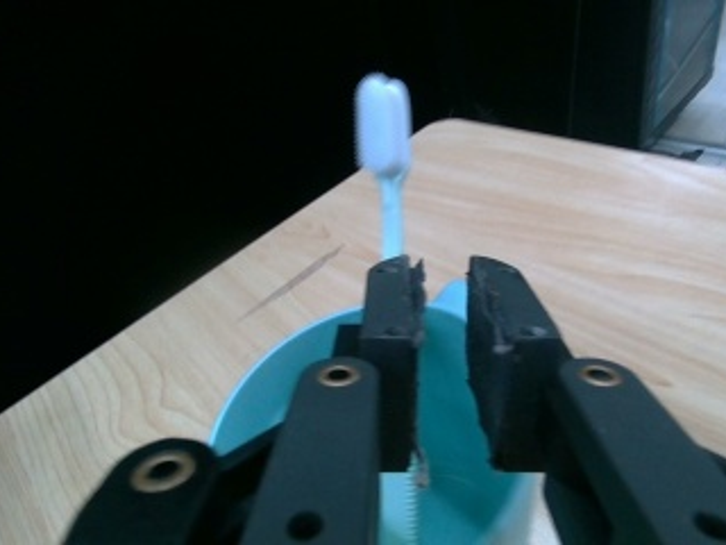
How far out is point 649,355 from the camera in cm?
22.5

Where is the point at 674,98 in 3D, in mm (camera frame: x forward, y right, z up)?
(1374, 916, 510)

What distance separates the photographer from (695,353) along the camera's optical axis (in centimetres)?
21.9

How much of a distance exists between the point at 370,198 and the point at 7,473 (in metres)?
0.29

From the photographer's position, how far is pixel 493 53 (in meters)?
1.22

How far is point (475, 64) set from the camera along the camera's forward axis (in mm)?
1275

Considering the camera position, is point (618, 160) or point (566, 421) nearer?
point (566, 421)

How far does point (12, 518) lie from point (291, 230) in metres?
0.24

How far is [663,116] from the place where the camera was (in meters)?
1.36

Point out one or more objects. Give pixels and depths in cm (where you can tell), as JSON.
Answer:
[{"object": "toothbrush", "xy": [384, 126]}, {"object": "cup", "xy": [262, 414], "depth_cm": 15.4}]

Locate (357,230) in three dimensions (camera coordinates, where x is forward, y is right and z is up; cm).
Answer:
(37.4, -0.4, 3.2)

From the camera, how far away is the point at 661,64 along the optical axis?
3.946ft

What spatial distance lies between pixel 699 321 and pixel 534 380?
8.36 inches

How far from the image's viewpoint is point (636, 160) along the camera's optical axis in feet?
1.13

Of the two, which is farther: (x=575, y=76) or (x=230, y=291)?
(x=575, y=76)

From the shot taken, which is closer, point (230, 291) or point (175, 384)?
point (175, 384)

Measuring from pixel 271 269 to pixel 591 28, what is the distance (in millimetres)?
1060

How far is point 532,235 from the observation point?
31.5cm
